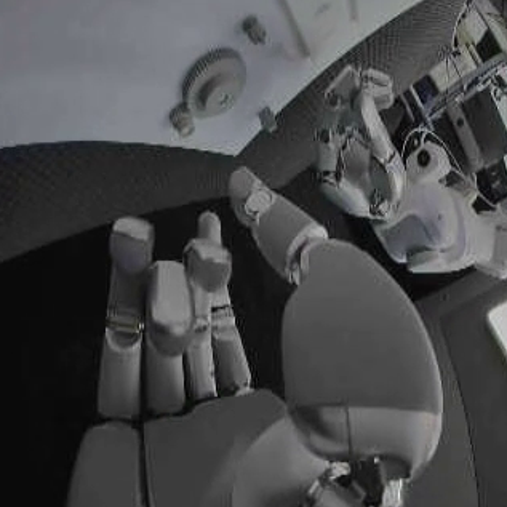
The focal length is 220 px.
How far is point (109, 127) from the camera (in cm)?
13.5
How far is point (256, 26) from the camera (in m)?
0.12
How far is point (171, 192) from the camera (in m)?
0.31
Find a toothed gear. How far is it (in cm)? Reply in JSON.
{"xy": [215, 80], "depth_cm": 14.7}
